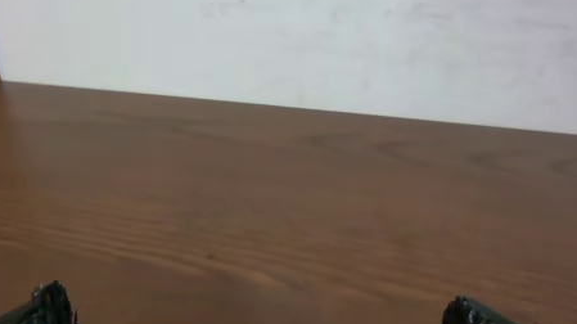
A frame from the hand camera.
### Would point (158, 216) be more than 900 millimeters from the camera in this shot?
nope

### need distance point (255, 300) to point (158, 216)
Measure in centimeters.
~13.3 centimeters

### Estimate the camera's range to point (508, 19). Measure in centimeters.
~54.0 centimeters

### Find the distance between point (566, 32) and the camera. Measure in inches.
~21.3 inches

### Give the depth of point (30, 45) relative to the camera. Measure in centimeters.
~61.8 centimeters

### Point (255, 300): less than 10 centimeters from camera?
nope

